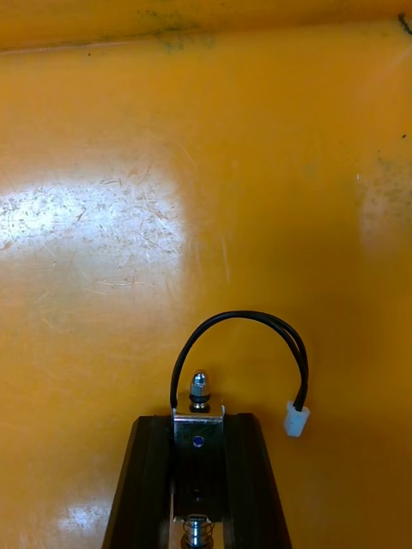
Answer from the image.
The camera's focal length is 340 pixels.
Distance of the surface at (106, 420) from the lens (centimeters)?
~10.8 cm
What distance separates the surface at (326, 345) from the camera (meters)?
~0.107 m
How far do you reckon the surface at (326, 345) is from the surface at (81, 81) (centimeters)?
~11.4 cm
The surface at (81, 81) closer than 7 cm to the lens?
no
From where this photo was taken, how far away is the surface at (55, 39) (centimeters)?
~10.2 cm
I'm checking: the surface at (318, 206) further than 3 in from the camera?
yes
